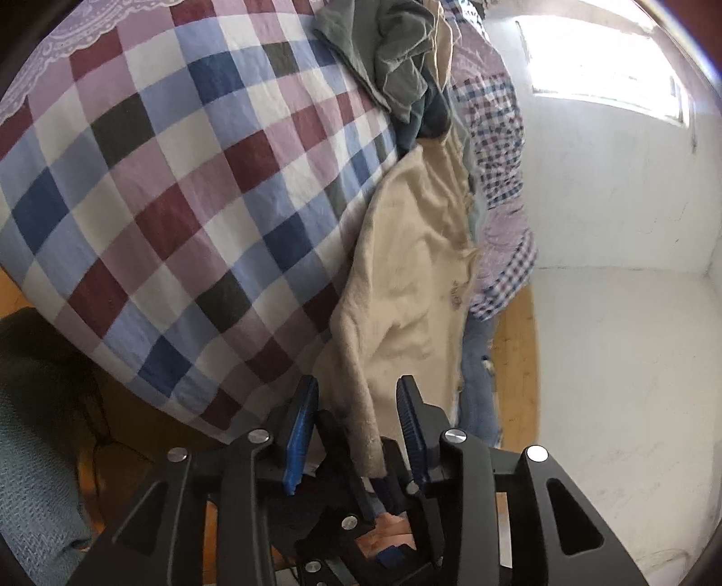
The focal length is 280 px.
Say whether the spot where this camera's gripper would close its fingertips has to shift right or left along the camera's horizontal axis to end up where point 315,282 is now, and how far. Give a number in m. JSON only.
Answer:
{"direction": "left", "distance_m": 0.024}

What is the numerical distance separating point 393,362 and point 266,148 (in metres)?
0.219

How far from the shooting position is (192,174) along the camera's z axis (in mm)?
92

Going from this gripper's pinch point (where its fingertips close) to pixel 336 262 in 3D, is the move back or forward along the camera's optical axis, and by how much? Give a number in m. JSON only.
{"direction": "forward", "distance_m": 0.042}

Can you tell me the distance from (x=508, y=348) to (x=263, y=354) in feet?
4.730

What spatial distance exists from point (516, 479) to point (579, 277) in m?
2.014

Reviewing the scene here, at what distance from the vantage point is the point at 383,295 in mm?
233

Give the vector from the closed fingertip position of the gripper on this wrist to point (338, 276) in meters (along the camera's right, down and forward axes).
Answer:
(-0.011, -0.058, 0.046)

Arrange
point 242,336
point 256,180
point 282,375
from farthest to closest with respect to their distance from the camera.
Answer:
point 282,375
point 242,336
point 256,180

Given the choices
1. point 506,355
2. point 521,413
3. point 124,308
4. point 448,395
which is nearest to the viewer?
point 124,308

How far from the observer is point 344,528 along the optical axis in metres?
0.090

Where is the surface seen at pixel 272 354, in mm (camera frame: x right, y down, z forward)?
(-50, 25, 159)

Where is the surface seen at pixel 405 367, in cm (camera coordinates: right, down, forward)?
(5.4, 5.9, 29.6)

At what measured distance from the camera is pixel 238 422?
0.160 metres

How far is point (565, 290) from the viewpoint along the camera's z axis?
141.3 cm

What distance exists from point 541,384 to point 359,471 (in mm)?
1449

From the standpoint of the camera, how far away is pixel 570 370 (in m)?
1.119

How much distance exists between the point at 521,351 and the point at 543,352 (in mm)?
157

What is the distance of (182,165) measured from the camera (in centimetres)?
8.6

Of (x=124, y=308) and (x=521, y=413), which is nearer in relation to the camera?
(x=124, y=308)

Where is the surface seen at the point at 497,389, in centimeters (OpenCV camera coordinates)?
(69.2, 37.3, 119.0)

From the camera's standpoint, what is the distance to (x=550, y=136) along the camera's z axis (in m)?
0.936

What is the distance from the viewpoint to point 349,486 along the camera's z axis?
95 millimetres

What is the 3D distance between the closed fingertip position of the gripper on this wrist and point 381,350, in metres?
0.117

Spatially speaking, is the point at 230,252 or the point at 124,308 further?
the point at 230,252

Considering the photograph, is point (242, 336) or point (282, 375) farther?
point (282, 375)
